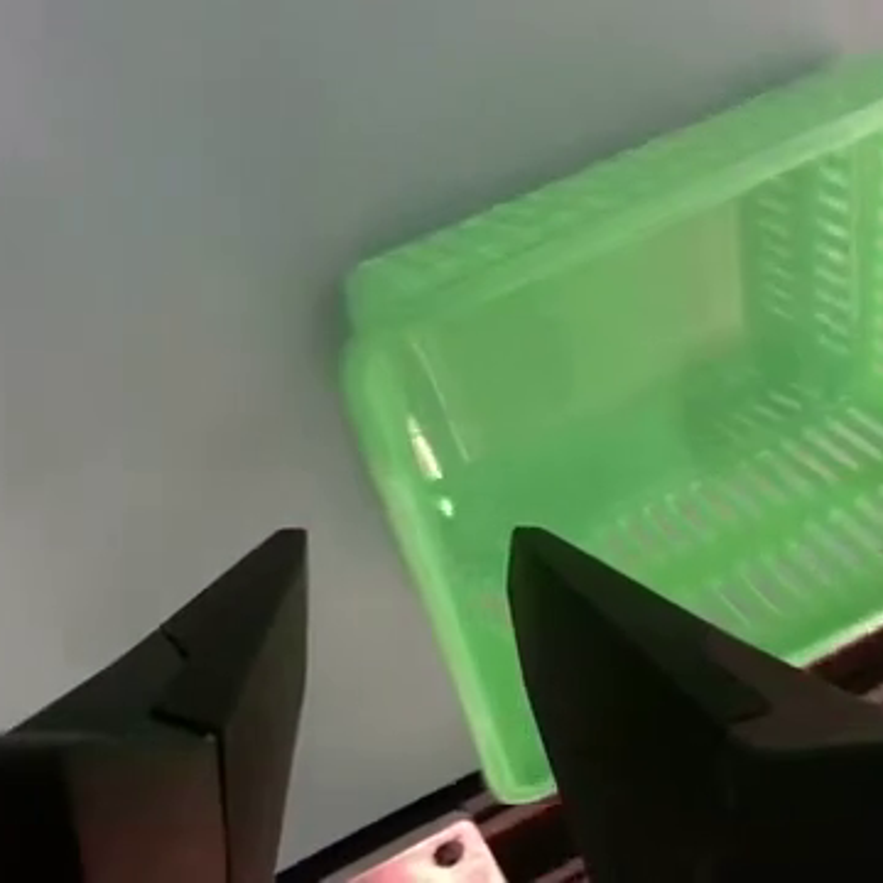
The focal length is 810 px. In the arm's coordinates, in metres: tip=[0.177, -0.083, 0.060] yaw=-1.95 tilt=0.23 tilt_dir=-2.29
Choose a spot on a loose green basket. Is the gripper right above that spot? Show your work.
Loose green basket: at (751, 369)
Where the gripper would land: (388, 481)
Gap right in the image ≈ 0.103 m
Gap up in the image ≈ -0.003 m
Image right, in the arm's axes = (cos(yaw), sin(yaw)) = (cos(-1.95), sin(-1.95)) = (-0.370, -0.929)
Image up, in the arm's axes = (-sin(yaw), cos(yaw)) = (0.929, -0.370)
Move = gap right * image right + gap up * image up = 0.103 * (-0.370, -0.929) + (-0.003) * (0.929, -0.370) = (-0.041, -0.095) m
New position = tip + move = (0.177, -0.083) + (-0.041, -0.095) = (0.136, -0.178) m
Distance to move = sqrt((-0.041)^2 + (-0.095)^2) = 0.103 m
Lined up (within 0.02 m)? 0.103 >= 0.02, so no
